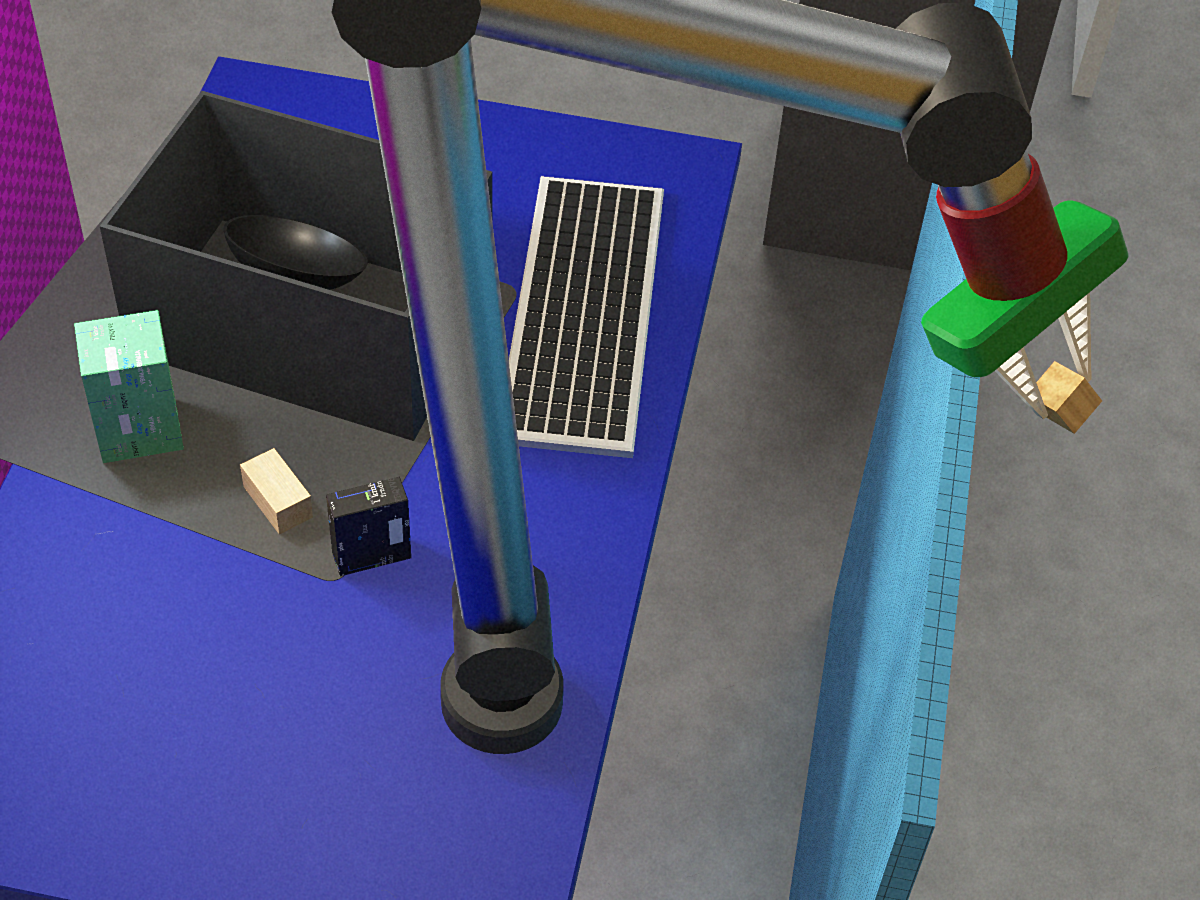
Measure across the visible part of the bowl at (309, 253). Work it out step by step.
True size ≈ 13.8 cm
Edge pixels: (224, 228), (363, 269)
Size in pixels = √((363 − 224)² + (269 − 228)²) = 145 px
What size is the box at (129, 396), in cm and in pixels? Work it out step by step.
True size ≈ 13.5 cm
Edge pixels: (116, 317), (140, 456)
Size in pixels = √((140 − 116)² + (456 − 317)²) = 141 px
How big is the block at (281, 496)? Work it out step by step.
True size ≈ 7.3 cm
Edge pixels: (253, 459), (300, 522)
Size in pixels = √((300 − 253)² + (522 − 459)²) = 79 px
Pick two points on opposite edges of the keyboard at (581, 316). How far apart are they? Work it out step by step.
True size ≈ 12.8 cm
Edge pixels: (518, 309), (647, 324)
Size in pixels = √((647 − 518)² + (324 − 309)²) = 130 px
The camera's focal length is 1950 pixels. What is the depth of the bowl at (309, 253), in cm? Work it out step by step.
Distance from the camera = focal length × true size / size in pixels = 1950 × 13.8 / 145 = 185.6 cm
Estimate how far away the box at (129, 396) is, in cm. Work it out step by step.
Distance from the camera = focal length × true size / size in pixels = 1950 × 13.5 / 141 = 186.7 cm
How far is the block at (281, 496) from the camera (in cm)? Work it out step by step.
Distance from the camera = focal length × true size / size in pixels = 1950 × 7.3 / 79 = 180.2 cm
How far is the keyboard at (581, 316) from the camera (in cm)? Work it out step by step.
Distance from the camera = focal length × true size / size in pixels = 1950 × 12.8 / 130 = 192.0 cm
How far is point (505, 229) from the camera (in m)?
2.01
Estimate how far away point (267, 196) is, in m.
1.95
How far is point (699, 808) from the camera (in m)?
2.50
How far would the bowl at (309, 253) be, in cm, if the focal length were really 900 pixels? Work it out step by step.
Distance from the camera = focal length × true size / size in pixels = 900 × 13.8 / 145 = 85.7 cm
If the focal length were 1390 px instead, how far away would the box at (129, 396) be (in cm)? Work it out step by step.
Distance from the camera = focal length × true size / size in pixels = 1390 × 13.5 / 141 = 133.1 cm
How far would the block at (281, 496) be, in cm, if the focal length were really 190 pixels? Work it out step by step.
Distance from the camera = focal length × true size / size in pixels = 190 × 7.3 / 79 = 17.6 cm
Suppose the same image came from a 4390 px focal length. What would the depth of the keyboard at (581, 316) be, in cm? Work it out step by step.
Distance from the camera = focal length × true size / size in pixels = 4390 × 12.8 / 130 = 432.2 cm
